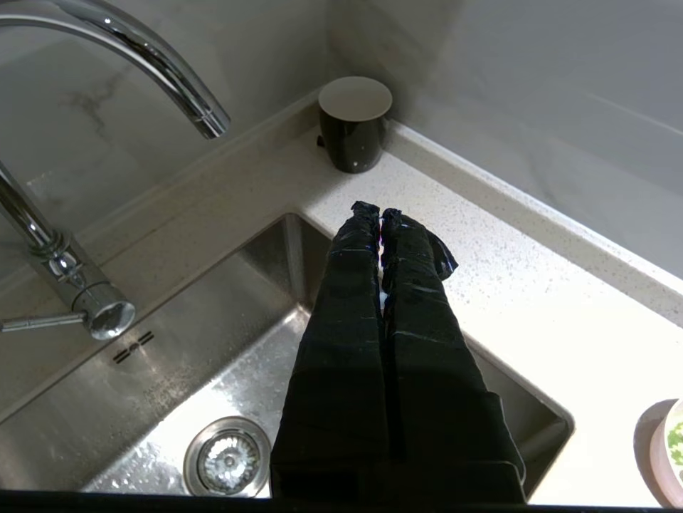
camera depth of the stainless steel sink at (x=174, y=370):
0.585 m
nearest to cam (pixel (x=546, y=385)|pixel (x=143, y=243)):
pixel (x=546, y=385)
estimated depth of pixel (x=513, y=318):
0.496 m
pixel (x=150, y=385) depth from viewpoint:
0.567 m
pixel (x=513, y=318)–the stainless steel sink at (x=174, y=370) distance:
0.414 m
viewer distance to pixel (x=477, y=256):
0.544 m
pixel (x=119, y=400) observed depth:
0.534 m
